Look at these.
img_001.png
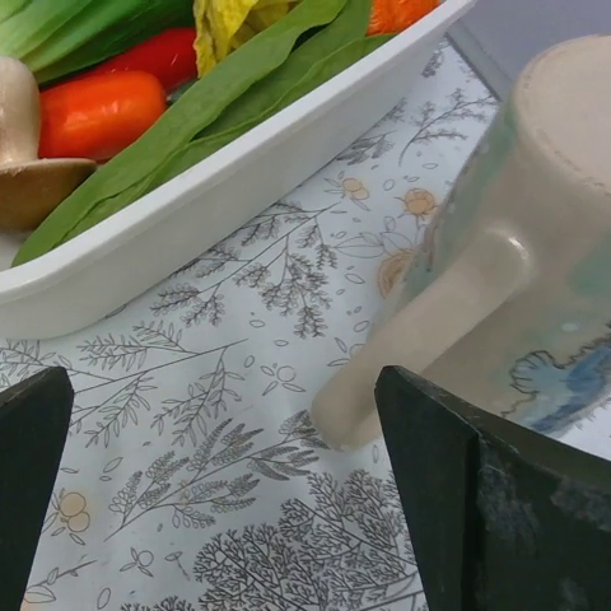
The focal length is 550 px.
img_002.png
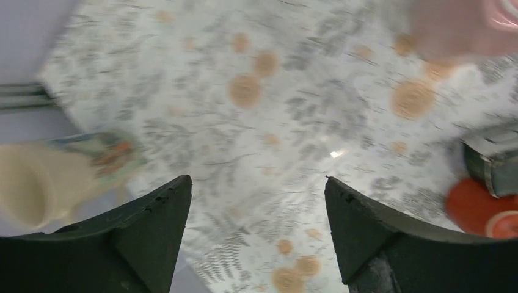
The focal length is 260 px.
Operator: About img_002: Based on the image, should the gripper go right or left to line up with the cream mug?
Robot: left
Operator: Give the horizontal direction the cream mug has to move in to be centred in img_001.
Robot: left
